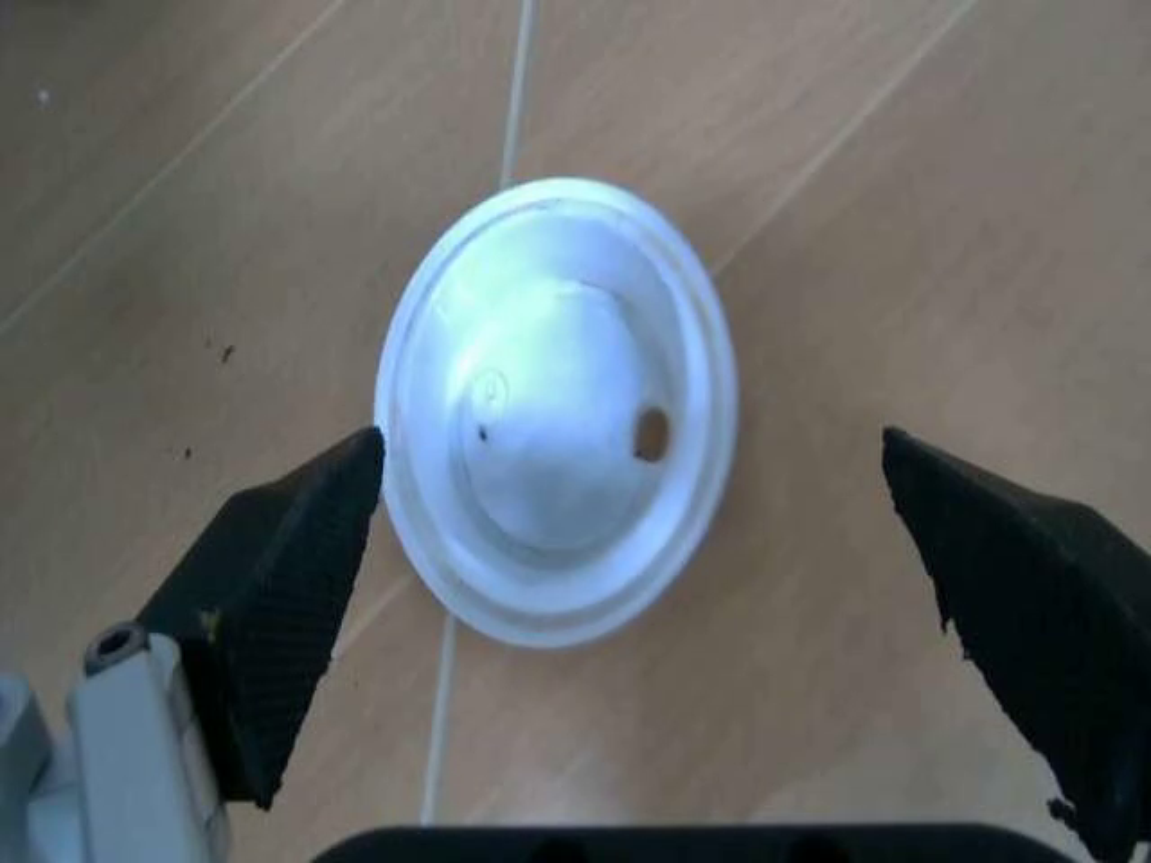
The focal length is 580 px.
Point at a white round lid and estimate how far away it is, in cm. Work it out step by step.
Location: (558, 396)
Edge pixels: (376, 412), (736, 412)
Apparent size = 736 − 376 = 360 px
Actual size ≈ 9.5 cm
Depth = focal length × actual size / apparent size = 580 × 9.5 / 360 = 15.3 cm
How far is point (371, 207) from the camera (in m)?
0.179
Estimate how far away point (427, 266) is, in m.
0.161
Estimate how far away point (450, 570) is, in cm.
14.7
